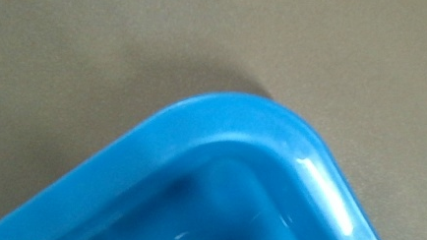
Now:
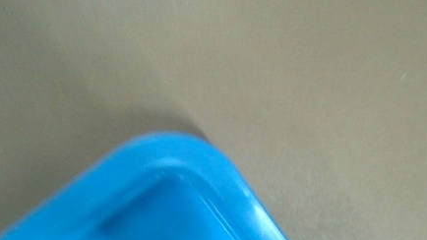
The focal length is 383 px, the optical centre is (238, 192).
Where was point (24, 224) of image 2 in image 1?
[13, 219]
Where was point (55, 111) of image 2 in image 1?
[66, 56]
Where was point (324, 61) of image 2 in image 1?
out of view
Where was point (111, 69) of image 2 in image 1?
out of view
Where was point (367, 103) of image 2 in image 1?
out of view
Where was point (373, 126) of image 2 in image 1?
out of view
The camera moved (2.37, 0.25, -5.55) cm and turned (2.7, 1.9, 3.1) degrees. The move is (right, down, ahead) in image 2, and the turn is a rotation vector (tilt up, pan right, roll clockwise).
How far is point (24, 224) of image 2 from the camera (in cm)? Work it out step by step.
Same point in image 1: (13, 219)
Lens distortion: small
With the camera's turn undone = (13, 219) rotated by (-2.7, -1.9, -3.1) degrees = (-3, 251)
Disparity in x = -3 - 24 = -27 px
Pixels from centre = -3 - 238 = -241 px
Depth = (focal length · move right - pixels from centre · move ahead) / disparity = (383 · 2.37 - (-241) · (-5.55)) / (-27) = (907.71 - 1337.55) / (-27) = -429.84 / (-27) = 15.9 cm
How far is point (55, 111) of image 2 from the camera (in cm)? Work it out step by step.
Same point in image 1: (66, 56)
Lens distortion: small
With the camera's turn undone = (66, 56) rotated by (-2.7, -1.9, -3.1) degrees = (47, 84)
Disparity in y = 84 - 111 = -27 px
Pixels from centre = 84 - 192 = -108 px
Depth = (focal length · move down - pixels from centre · move ahead) / disparity = (383 · 0.25 - (-108) · (-5.55)) / (-27) = (95.75 - 599.4) / (-27) = -503.65 / (-27) = 18.7 cm
